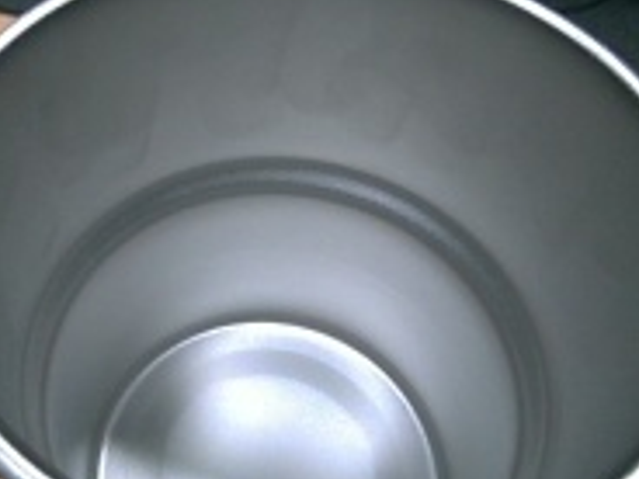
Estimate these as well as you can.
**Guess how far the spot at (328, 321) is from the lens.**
roughly 120 millimeters

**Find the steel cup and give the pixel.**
(317, 275)

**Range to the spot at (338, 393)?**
roughly 118 millimeters

